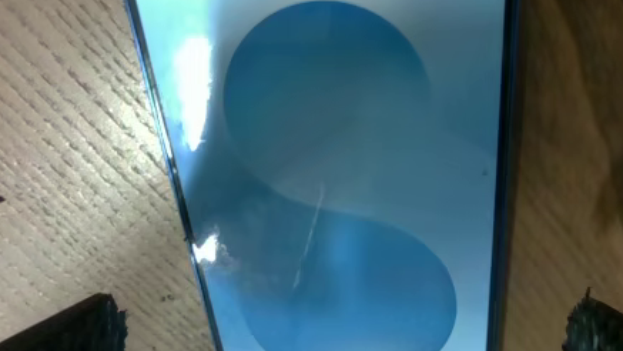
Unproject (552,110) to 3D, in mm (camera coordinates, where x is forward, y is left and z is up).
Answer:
(101, -55, 15)

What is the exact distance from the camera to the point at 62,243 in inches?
5.26

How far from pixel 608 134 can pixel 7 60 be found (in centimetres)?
14.1

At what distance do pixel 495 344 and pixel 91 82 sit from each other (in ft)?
0.412

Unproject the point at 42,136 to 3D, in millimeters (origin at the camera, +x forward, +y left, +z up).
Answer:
(120, 67, 10)

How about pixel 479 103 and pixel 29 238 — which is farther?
pixel 29 238

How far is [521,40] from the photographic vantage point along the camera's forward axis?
96mm

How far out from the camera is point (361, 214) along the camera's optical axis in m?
0.109

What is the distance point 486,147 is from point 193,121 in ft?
0.212

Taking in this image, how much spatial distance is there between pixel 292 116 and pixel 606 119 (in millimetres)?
72

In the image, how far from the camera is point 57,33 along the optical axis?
10.8 centimetres

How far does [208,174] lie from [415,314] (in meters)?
0.063

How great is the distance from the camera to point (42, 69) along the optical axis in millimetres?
112

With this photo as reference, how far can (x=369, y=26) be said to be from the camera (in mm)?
90

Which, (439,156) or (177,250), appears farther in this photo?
(177,250)

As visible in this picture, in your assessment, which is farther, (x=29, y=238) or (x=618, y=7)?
(x=29, y=238)

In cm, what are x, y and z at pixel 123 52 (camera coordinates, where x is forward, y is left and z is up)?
(10.8, 4.3, 2.8)

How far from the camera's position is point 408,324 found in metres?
0.121

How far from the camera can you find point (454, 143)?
3.88 inches

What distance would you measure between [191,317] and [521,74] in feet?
0.365

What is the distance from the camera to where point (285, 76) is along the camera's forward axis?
0.318 feet
